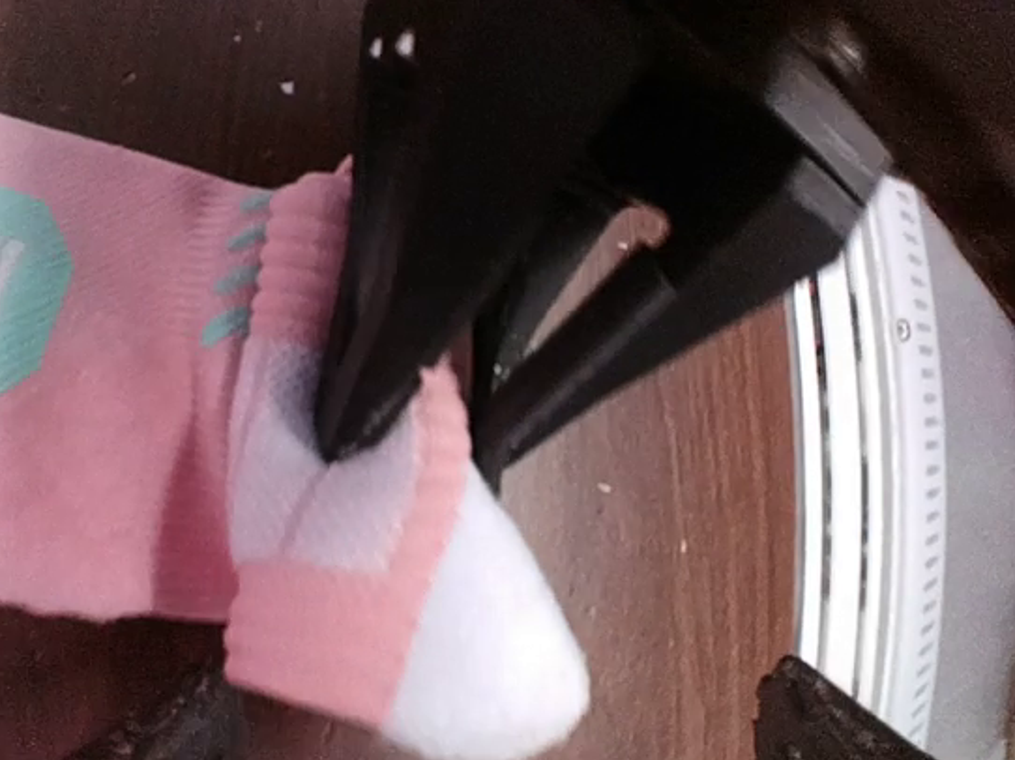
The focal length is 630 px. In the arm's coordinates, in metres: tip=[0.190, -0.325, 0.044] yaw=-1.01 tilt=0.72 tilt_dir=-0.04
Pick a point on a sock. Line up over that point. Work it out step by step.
Sock: pixel (98, 453)
Going straight down, the gripper lands at: (502, 700)
Gap right in the picture ≈ -0.065 m
Gap up in the picture ≈ 0.038 m
Picture right, in the arm's axes = (cos(yaw), sin(yaw)) = (cos(-1.01), sin(-1.01)) = (0.532, -0.847)
Picture up, in the arm's axes = (-sin(yaw), cos(yaw)) = (0.847, 0.532)
Move = gap right * picture right + gap up * picture up = -0.065 * (0.532, -0.847) + 0.038 * (0.847, 0.532) = (-0.002, 0.075) m
Goal = tip + move = (0.190, -0.325) + (-0.002, 0.075) = (0.188, -0.250) m
Distance to move = sqrt((-0.002)^2 + 0.075^2) = 0.075 m
Lined up before moving (within 0.02 m)? 0.075 >= 0.02, so no
